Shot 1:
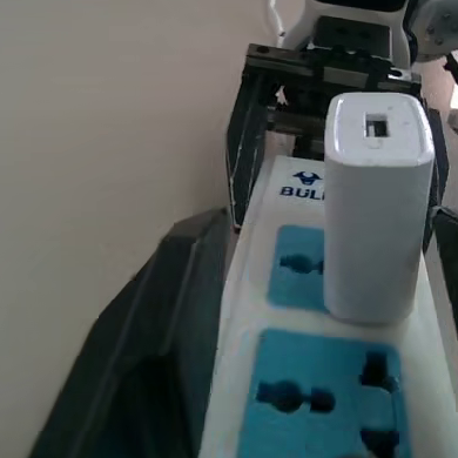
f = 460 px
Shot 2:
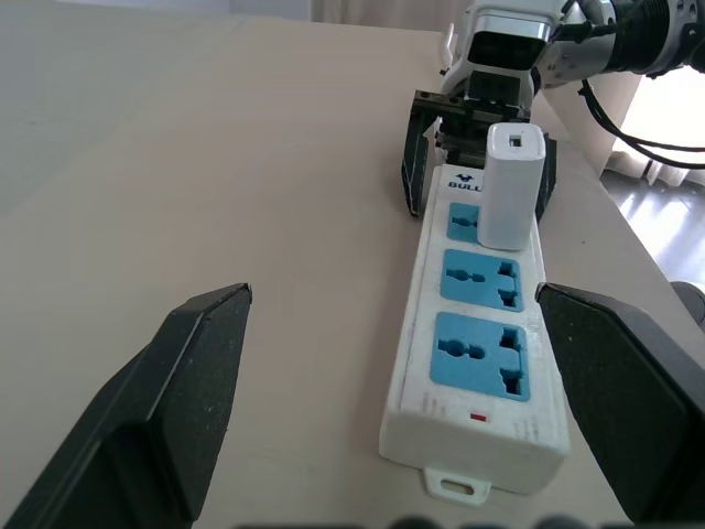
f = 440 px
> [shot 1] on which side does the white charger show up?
right
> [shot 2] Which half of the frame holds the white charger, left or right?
right
